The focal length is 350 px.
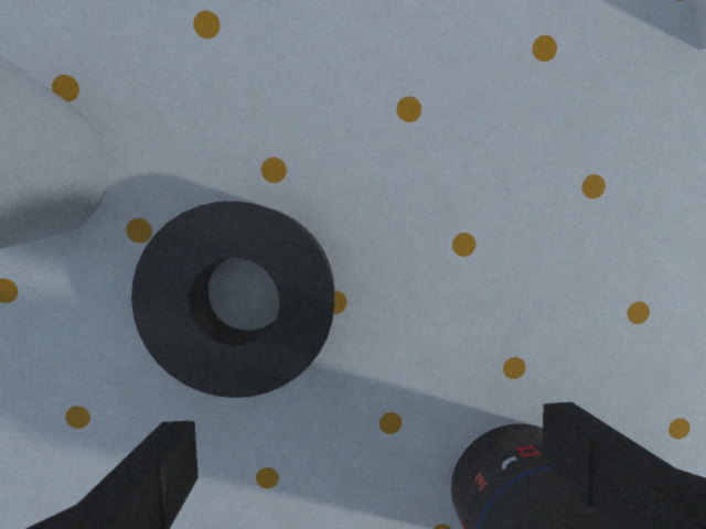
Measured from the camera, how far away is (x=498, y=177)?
144 mm

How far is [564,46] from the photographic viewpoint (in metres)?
0.14

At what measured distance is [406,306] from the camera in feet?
0.49

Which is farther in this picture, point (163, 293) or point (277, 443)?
point (277, 443)

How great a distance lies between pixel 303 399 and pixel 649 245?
0.16 metres

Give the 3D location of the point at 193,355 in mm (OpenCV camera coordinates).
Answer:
(-58, 33, 127)

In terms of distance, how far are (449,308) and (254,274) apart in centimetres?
8.3

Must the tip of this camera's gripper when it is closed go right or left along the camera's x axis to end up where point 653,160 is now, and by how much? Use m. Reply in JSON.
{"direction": "right", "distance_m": 0.119}

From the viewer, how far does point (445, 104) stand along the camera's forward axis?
0.14m

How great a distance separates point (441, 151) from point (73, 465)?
20.3cm

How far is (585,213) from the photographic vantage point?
0.15m

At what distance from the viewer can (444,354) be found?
0.497 ft

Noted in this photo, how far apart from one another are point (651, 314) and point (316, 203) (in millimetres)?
153

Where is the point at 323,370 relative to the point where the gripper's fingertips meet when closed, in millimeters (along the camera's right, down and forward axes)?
(-19, -6, 46)

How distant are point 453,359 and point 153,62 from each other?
16.9 centimetres

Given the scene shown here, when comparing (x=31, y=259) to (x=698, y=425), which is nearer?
(x=31, y=259)

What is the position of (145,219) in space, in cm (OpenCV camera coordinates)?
(-8.3, -1.8, 14.0)

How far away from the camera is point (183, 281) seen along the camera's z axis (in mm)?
125

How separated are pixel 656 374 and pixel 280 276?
170 mm

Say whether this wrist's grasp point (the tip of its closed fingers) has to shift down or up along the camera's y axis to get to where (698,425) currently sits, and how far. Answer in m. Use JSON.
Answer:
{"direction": "down", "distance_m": 0.022}

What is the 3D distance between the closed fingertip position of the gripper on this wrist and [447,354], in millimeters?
60

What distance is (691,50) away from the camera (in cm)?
14.2

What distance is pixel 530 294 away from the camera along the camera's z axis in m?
0.15

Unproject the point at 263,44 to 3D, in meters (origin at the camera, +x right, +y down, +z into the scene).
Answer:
(-0.035, -0.085, 0.135)
